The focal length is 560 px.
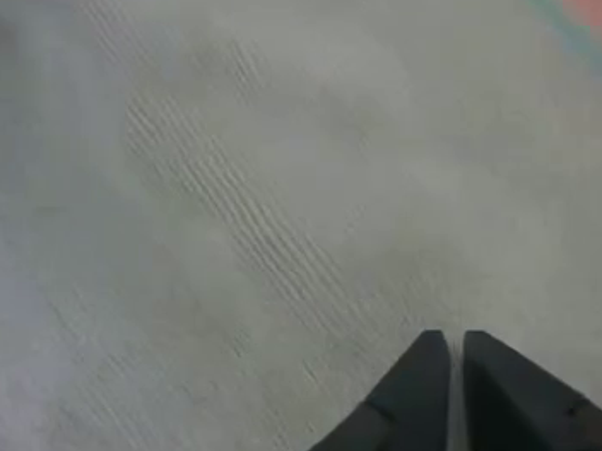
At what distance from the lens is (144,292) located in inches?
6.16

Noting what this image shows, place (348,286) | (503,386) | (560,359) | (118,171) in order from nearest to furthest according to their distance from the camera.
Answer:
1. (503,386)
2. (560,359)
3. (348,286)
4. (118,171)

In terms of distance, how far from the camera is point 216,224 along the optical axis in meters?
0.155

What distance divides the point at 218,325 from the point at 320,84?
0.232 feet

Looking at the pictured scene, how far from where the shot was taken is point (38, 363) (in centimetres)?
16.1

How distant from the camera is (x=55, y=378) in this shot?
15.8cm

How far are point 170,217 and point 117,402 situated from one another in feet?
0.165

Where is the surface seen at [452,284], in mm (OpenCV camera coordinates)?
(37, 15, 132)

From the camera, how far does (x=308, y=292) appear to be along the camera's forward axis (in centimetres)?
14.3

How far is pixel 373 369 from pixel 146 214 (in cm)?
7.6

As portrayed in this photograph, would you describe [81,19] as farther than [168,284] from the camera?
Yes

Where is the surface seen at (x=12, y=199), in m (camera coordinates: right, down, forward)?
(-0.081, -0.007, 0.175)

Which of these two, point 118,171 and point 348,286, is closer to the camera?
point 348,286

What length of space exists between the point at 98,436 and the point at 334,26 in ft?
0.417

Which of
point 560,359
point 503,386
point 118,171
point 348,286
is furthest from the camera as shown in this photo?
point 118,171

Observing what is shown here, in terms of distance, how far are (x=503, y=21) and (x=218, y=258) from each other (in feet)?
0.328

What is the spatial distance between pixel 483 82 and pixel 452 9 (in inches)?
0.94

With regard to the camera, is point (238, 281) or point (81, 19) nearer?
point (238, 281)

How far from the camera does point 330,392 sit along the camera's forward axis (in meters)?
0.135

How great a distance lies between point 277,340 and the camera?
0.467 ft

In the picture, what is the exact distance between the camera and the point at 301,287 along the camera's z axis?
14.4 cm

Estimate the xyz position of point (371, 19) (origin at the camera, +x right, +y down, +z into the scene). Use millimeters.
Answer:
(20, -58, 156)

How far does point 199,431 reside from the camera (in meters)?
0.143
